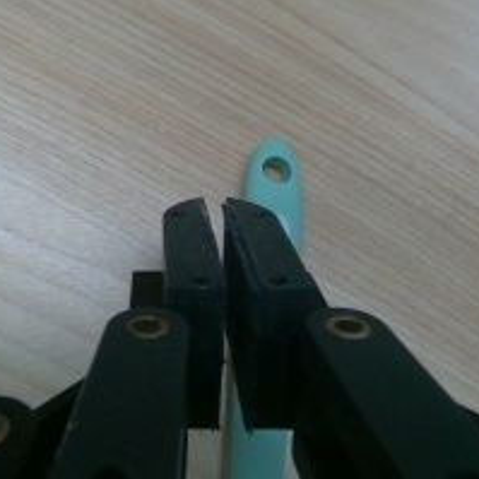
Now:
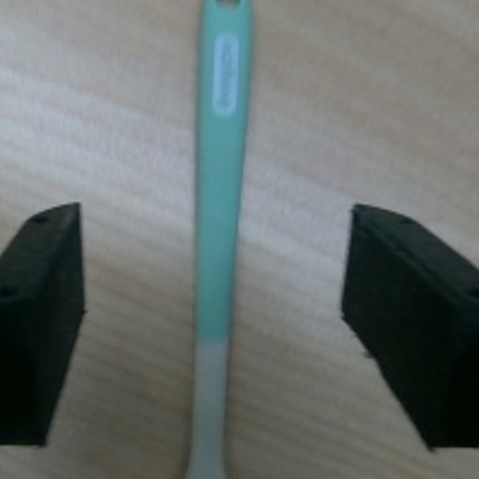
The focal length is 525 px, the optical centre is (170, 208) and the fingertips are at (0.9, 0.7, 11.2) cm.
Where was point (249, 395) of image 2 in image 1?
out of view
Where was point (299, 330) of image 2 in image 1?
out of view
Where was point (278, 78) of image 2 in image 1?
[332, 270]
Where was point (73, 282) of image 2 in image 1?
out of view
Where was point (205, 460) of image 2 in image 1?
out of view
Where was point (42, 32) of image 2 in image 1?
[49, 190]
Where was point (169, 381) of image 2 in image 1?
out of view
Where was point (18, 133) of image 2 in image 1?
[3, 311]
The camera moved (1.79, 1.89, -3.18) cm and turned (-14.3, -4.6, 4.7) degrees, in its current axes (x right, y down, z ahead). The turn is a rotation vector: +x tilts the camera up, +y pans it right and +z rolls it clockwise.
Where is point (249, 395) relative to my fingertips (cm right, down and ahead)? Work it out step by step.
In image 1: out of view, so can't triangulate
Estimated depth ≈ 15.3 cm
Right of the camera = (x - centre x) * depth / focal length = (249 - 170) * 15.3 / 525 = 2.3 cm
Down from the camera = (y - centre y) * depth / focal length = (395 - 208) * 15.3 / 525 = 5.4 cm
From the fingertips = (right, down, depth) - fingertips = (2.3, 5.4, 15.3) - (0.9, 0.7, 11.2) = (1.4, 4.7, 4.1) cm
Between the fingers? no
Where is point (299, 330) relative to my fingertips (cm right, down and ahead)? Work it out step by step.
In image 1: out of view, so can't triangulate
Estimated depth ≈ 15.5 cm
Right of the camera = (x - centre x) * depth / focal length = (299 - 170) * 15.5 / 525 = 3.8 cm
Down from the camera = (y - centre y) * depth / focal length = (330 - 208) * 15.5 / 525 = 3.6 cm
From the fingertips = (right, down, depth) - fingertips = (3.8, 3.6, 15.5) - (0.9, 0.7, 11.2) = (2.9, 2.9, 4.3) cm
Between the fingers? no
